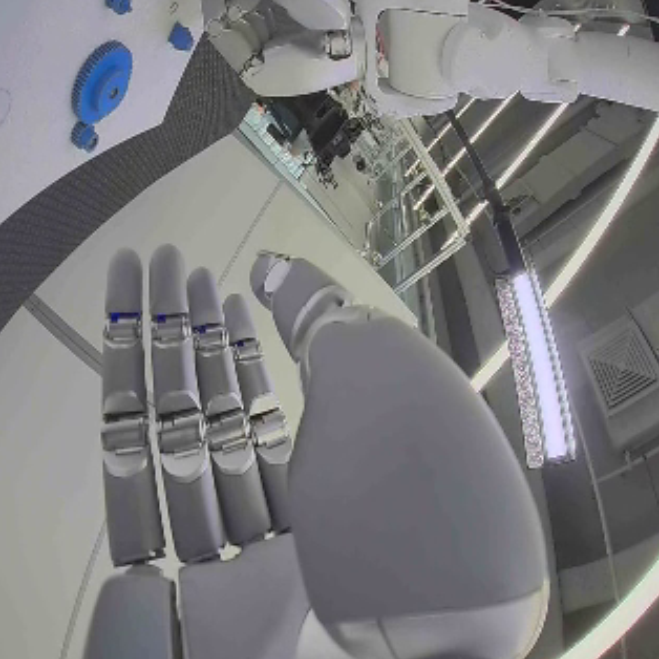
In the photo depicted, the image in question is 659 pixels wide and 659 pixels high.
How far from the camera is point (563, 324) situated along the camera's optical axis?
2.082 metres

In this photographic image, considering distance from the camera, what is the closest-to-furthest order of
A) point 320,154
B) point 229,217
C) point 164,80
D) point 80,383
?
point 164,80, point 80,383, point 229,217, point 320,154

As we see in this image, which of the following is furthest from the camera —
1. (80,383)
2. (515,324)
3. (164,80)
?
(80,383)

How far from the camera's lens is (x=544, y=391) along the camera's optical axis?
1.710 ft

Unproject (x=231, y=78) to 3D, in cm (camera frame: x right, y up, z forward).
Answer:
(-16.6, 35.5, 41.5)

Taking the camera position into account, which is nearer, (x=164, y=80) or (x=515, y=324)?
(x=164, y=80)

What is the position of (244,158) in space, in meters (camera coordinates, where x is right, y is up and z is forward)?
(-0.371, 0.614, 1.160)

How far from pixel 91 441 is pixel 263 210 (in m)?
1.108

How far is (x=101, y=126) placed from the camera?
198 mm

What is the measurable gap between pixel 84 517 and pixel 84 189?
1078 mm

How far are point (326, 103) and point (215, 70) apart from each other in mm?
1587

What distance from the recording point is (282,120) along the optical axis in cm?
171.7

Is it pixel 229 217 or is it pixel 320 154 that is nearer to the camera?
pixel 229 217

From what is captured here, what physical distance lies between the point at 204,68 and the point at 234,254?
3.376 ft

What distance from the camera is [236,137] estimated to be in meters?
1.091

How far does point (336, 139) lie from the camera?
191.1 cm

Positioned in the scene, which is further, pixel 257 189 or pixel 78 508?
pixel 257 189

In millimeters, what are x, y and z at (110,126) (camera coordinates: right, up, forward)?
(-217, 169, 211)

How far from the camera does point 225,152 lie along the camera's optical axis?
110.2 cm

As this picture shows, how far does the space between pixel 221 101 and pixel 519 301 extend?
738 millimetres

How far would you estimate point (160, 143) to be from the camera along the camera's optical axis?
0.354m

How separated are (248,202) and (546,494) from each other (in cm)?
287.3

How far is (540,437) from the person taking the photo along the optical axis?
1.621 ft
